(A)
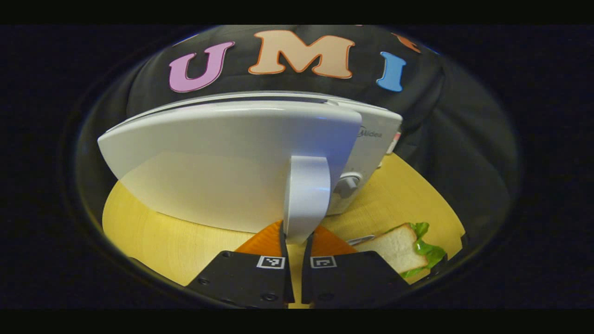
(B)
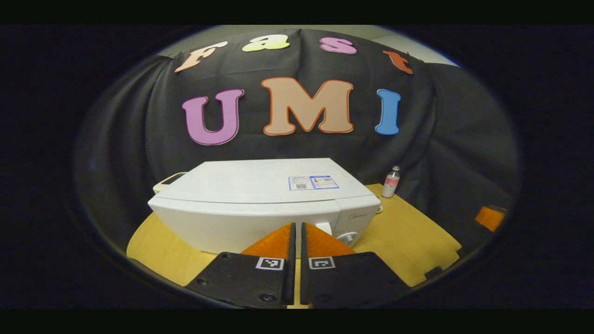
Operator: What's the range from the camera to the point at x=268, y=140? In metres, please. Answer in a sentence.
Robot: From the viewpoint of this photo, the point at x=268, y=140 is 0.572 meters away.
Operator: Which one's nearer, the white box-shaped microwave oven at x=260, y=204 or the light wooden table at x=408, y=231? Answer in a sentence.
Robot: Comparing the white box-shaped microwave oven at x=260, y=204 and the light wooden table at x=408, y=231, the smaller distance from the camera belongs to the white box-shaped microwave oven.
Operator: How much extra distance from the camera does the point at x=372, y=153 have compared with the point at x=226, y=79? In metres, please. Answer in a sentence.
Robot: Seen from the camera, the point at x=372, y=153 lies further off than the point at x=226, y=79 by about 0.146 meters.
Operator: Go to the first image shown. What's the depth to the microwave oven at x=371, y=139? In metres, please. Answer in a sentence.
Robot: Looking through the camera, the microwave oven at x=371, y=139 is about 0.140 meters away.
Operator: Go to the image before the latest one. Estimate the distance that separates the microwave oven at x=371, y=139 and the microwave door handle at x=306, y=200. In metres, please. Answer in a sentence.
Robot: The straight-line distance between the microwave oven at x=371, y=139 and the microwave door handle at x=306, y=200 is 0.109 meters.
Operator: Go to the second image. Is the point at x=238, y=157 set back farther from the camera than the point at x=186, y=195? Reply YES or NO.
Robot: YES
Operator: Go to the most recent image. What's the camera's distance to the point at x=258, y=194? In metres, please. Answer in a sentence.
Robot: From where the picture was taken, the point at x=258, y=194 is about 0.223 meters away.
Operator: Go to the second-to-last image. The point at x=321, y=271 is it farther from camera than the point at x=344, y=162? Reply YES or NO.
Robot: NO
